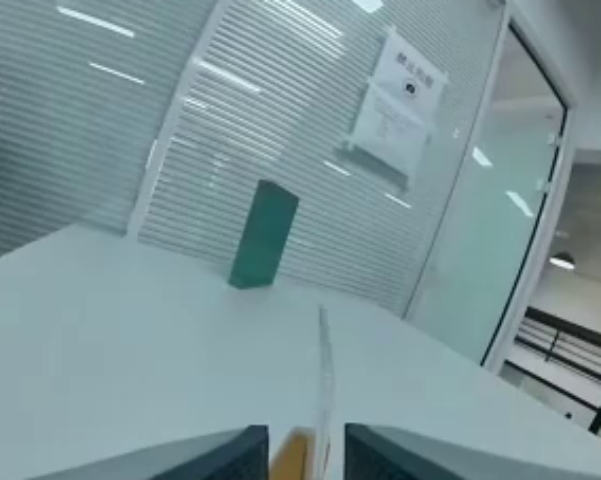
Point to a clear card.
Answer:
(326,381)

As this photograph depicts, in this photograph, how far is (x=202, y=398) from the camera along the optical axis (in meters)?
0.275

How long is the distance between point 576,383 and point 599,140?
1705 millimetres

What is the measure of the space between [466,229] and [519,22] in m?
1.179

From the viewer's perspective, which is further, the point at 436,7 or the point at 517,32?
the point at 517,32

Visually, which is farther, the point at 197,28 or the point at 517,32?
the point at 517,32

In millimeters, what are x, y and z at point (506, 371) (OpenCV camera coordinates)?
(1492, 935, 1927)

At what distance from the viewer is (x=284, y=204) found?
801 millimetres

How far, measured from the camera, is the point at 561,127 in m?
1.726

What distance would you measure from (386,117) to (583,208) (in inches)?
197.07

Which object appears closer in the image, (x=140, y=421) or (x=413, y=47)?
(x=140, y=421)

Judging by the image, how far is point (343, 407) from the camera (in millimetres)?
340

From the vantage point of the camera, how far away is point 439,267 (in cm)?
140.2

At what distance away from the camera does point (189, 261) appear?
832mm

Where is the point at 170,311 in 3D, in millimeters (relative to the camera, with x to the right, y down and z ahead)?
(-196, 105, 454)

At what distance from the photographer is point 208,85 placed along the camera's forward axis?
85.6cm

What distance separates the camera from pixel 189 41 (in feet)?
2.667

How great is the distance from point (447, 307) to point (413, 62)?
1150mm
